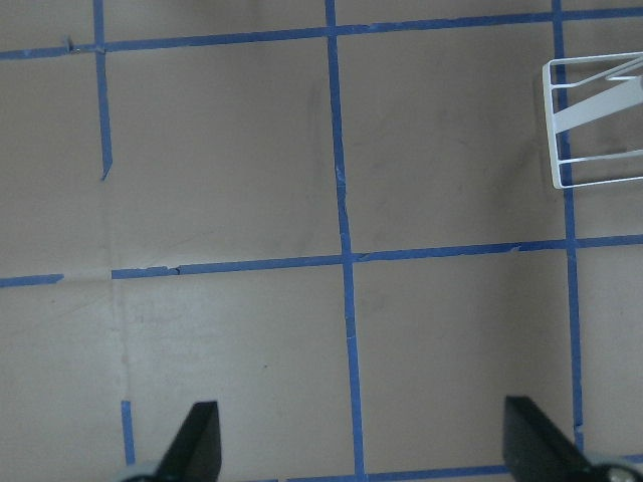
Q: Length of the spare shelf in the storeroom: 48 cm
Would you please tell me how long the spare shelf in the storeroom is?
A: 48 cm
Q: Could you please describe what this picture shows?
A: A view from above of a brownish surface marked into a grid with blue tape, with a white wire rack at the upper right and dark gripper fingers at the bottom edge.
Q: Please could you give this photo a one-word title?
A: Grid
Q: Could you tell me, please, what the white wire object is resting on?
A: The taped brownish surface
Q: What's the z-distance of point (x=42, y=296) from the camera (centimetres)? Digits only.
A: 49.7
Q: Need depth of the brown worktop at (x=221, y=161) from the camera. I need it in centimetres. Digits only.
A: 49.1
